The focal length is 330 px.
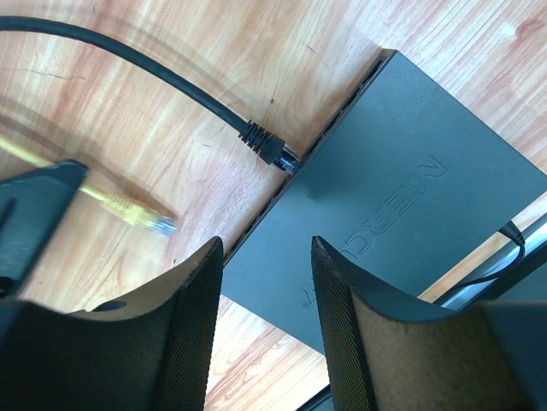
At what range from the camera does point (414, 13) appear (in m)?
0.150

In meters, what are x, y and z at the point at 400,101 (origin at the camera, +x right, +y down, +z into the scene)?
(0.057, -0.045, 0.144)

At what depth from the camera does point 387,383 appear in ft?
0.204

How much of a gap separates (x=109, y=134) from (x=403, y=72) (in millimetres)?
158

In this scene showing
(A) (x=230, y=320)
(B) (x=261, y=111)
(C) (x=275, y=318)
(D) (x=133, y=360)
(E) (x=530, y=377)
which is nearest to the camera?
(E) (x=530, y=377)

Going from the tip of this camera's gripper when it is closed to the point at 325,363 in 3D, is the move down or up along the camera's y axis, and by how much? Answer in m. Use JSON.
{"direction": "down", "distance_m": 0.102}

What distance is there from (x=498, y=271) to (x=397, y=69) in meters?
0.146

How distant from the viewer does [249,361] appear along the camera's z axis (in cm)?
25.9

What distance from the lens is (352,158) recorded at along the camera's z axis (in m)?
0.157

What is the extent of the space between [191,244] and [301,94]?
0.117 meters

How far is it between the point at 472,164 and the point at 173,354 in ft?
0.488

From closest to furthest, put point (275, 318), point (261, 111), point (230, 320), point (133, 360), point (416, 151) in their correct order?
point (133, 360) < point (416, 151) < point (261, 111) < point (275, 318) < point (230, 320)

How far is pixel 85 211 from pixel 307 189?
148mm

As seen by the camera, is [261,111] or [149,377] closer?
[149,377]

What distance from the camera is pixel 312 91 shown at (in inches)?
6.67

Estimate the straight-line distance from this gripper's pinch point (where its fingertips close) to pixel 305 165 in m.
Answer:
0.045

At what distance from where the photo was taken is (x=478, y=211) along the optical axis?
162 mm

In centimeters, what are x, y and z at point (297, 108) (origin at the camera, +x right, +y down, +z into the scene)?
(1.4, -5.0, 17.4)

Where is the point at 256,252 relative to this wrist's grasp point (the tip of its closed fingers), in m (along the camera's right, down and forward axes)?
(-0.006, 0.006, 0.036)

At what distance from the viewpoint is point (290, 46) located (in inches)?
6.35

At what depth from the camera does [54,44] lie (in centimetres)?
17.1

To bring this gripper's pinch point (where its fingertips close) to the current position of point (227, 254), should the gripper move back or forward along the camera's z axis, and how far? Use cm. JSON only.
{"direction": "forward", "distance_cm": 4.9}

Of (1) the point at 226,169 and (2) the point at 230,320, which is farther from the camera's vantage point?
(2) the point at 230,320

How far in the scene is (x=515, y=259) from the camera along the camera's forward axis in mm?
196

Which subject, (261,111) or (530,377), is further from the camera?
(261,111)

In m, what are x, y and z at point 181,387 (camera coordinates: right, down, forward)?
(-0.022, 0.046, 0.083)

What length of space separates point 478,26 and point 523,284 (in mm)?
150
